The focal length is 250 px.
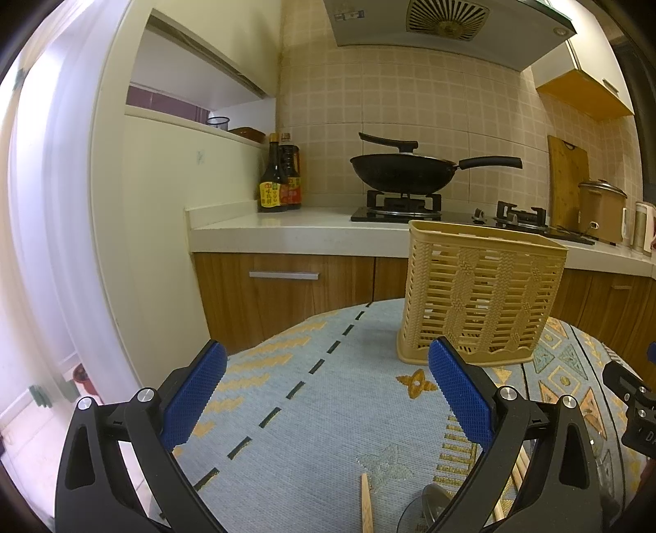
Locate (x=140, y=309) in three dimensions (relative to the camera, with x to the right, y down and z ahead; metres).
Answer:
(-0.338, 0.069, 0.357)

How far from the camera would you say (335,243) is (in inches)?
17.71

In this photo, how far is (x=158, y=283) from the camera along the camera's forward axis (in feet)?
1.345

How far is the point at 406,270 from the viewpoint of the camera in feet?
1.469

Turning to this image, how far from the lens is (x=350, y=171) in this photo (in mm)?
968

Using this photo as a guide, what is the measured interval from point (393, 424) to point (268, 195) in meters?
0.753

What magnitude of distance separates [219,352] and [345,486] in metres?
0.133

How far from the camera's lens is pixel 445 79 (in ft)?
2.487

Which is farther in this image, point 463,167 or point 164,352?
point 463,167

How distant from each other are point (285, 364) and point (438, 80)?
3.849 feet

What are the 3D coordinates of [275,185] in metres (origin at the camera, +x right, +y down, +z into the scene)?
(-0.170, -0.279, 0.767)

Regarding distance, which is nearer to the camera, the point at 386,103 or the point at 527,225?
the point at 527,225

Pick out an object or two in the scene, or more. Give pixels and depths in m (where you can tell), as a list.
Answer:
- basket [480, 295]: 0.214 m
- white wall [135, 246]: 0.346 m
- clear spoon bowl [427, 504]

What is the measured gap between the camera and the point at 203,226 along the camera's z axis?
21.07 inches

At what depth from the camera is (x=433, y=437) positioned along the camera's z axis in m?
0.162

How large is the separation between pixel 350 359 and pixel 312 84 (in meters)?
1.086

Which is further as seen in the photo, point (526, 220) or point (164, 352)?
point (526, 220)

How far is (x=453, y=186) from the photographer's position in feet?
2.988
